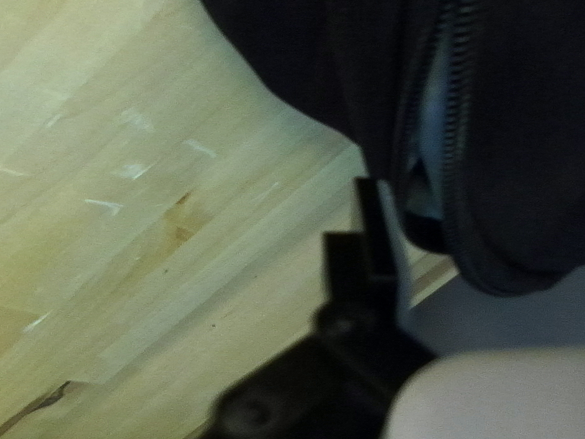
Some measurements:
How much farther the spot at pixel x=82, y=175 is than the spot at pixel x=397, y=300 from the camera: 17.3 cm.
The spot at pixel x=86, y=205 lies at roughly 29.9 cm from the camera.
Measured from the camera, the spot at pixel x=456, y=309 is 70.9 cm away.
